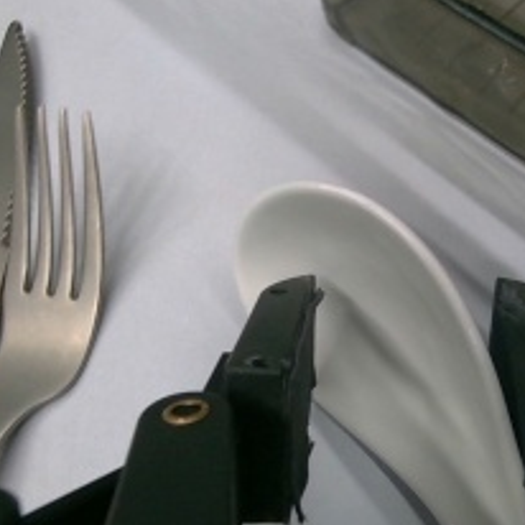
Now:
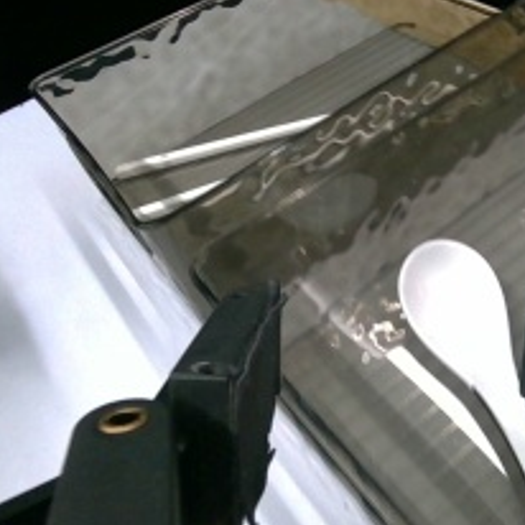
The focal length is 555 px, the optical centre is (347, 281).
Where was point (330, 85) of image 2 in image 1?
out of view
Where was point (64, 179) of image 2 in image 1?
out of view
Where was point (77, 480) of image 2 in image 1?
on the gripper
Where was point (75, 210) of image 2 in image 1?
out of view
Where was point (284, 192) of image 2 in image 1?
out of view
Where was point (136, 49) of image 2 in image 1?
out of view
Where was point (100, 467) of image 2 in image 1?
on the gripper
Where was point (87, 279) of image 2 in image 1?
out of view
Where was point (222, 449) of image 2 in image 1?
on the gripper
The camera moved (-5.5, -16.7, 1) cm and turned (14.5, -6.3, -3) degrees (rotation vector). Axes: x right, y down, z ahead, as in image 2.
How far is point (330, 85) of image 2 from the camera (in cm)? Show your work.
In image 1: out of view, so can't triangulate
Depth ≈ 37.3 cm
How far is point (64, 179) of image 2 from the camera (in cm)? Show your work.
In image 1: out of view, so can't triangulate
Depth ≈ 35.7 cm
